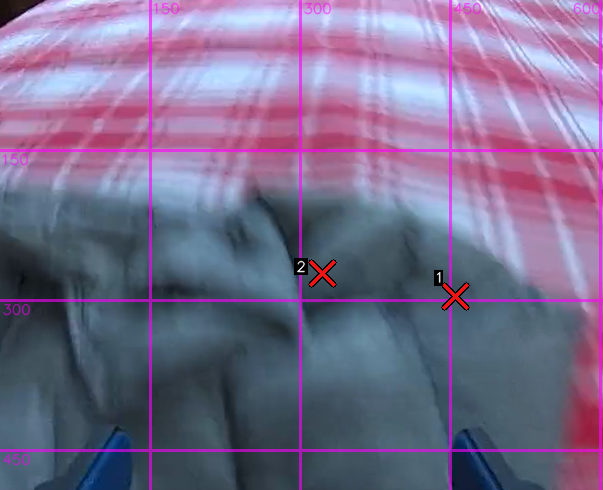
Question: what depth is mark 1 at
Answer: 197 mm

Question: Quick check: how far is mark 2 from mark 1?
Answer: 57 mm

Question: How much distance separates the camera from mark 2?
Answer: 210 mm

